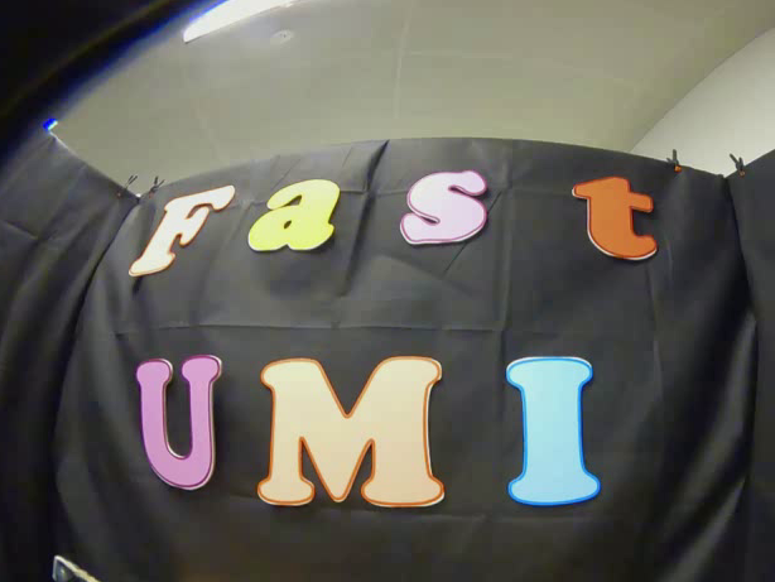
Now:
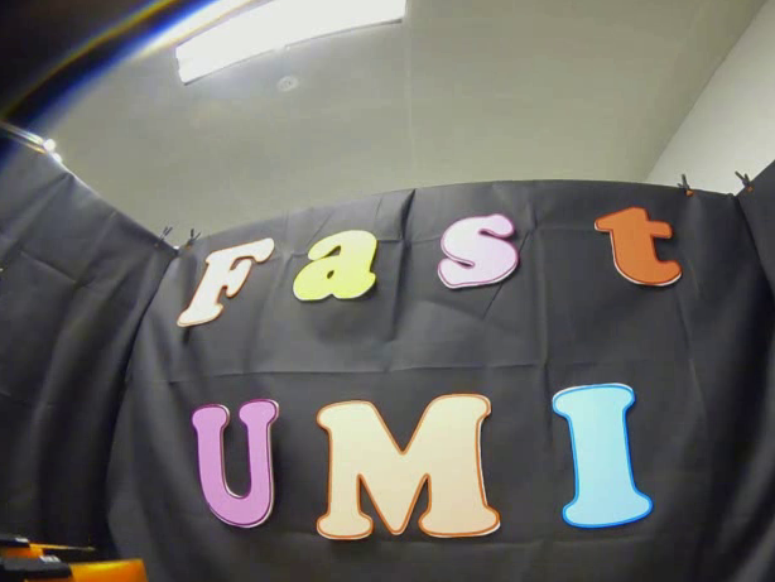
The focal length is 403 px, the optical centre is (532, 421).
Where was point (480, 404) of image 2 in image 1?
[431, 368]
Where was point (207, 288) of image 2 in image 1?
[162, 236]
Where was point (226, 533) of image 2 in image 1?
[167, 494]
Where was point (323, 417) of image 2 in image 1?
[268, 374]
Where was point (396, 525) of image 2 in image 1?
[338, 492]
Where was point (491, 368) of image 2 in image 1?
[445, 330]
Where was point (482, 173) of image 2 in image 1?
[462, 130]
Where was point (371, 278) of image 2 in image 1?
[329, 230]
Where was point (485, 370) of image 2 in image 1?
[439, 333]
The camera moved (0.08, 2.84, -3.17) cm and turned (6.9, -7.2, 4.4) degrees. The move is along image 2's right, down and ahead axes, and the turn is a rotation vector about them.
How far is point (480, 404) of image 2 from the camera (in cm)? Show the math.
Same point in image 1: (431, 368)
Lens distortion: too large to triangulate
Depth ≈ 76.7 cm
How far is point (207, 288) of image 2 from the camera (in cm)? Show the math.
Same point in image 1: (162, 236)
Lens distortion: too large to triangulate
Depth ≈ 80.5 cm
